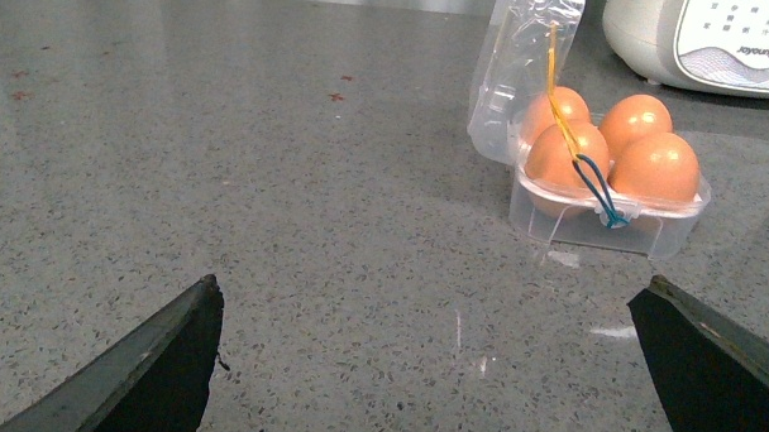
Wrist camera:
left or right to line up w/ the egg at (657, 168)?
right

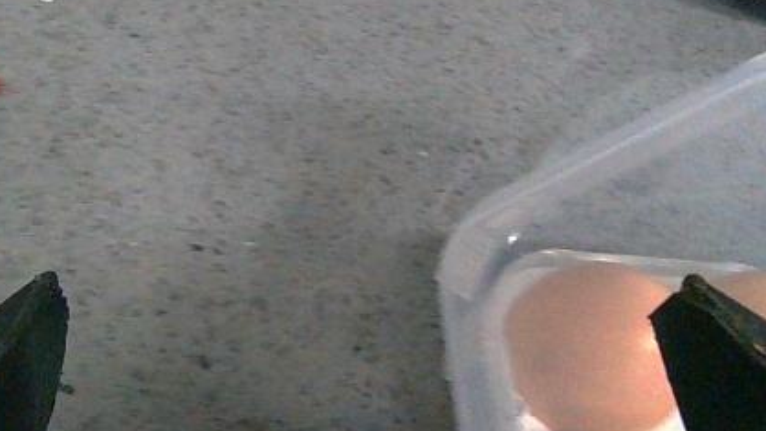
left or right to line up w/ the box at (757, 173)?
right

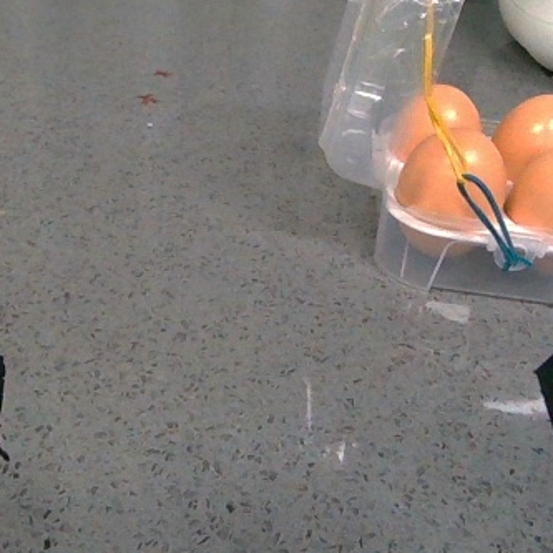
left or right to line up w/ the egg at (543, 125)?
right

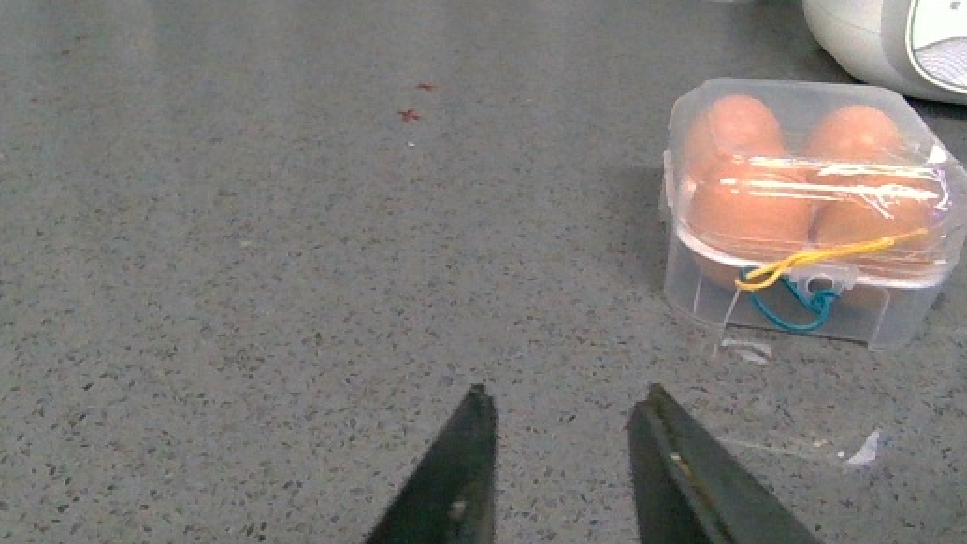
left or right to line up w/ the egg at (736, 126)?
right

